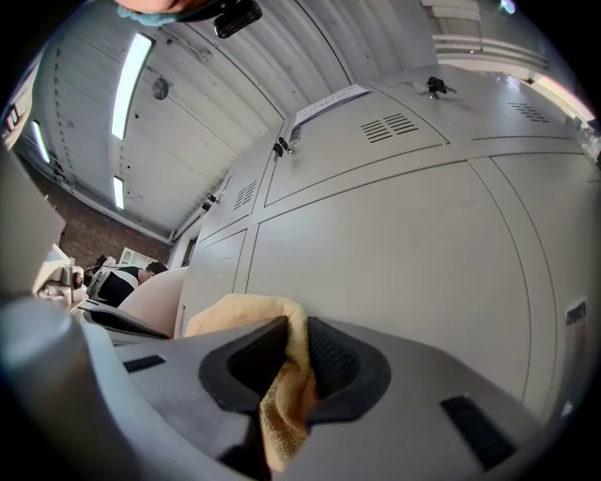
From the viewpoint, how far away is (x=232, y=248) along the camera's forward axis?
0.223 metres

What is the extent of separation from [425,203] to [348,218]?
6.6 centimetres

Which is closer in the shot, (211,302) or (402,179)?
(402,179)

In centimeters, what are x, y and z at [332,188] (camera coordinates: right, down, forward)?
(3.6, -6.2, 15.0)

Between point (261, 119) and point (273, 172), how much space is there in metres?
1.446

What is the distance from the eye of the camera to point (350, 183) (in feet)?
0.456

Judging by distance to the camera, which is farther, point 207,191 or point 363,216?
point 207,191

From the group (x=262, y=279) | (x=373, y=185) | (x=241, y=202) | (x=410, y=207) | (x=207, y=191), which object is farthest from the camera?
(x=207, y=191)

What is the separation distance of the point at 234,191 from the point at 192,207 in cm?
279.6

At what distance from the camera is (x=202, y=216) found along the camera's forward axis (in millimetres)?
2231

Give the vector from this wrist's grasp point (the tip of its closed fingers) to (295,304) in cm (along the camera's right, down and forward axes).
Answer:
(0.3, -0.2, 0.7)

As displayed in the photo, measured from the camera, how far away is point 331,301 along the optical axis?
0.104 m

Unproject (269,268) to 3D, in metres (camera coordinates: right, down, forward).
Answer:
(-0.034, 0.027, 0.155)

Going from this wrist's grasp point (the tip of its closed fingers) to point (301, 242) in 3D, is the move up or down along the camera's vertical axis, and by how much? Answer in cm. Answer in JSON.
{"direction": "up", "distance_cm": 5.4}

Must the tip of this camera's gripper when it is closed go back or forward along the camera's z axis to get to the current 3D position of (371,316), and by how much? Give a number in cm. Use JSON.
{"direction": "back", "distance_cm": 2.2}

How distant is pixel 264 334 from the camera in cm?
7.8

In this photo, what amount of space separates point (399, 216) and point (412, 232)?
0.056 ft

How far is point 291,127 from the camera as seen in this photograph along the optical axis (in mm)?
333

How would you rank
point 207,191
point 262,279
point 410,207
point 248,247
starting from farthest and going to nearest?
point 207,191
point 248,247
point 262,279
point 410,207

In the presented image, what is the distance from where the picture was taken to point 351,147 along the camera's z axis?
0.535 ft

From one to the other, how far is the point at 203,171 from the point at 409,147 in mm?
2330

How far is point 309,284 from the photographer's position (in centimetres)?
12.1

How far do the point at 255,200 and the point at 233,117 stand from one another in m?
1.578

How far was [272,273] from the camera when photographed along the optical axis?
149mm

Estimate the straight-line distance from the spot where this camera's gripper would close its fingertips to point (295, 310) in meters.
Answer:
0.005

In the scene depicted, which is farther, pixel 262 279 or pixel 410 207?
pixel 262 279

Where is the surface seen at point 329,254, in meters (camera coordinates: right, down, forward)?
(0.025, 0.009, 0.122)
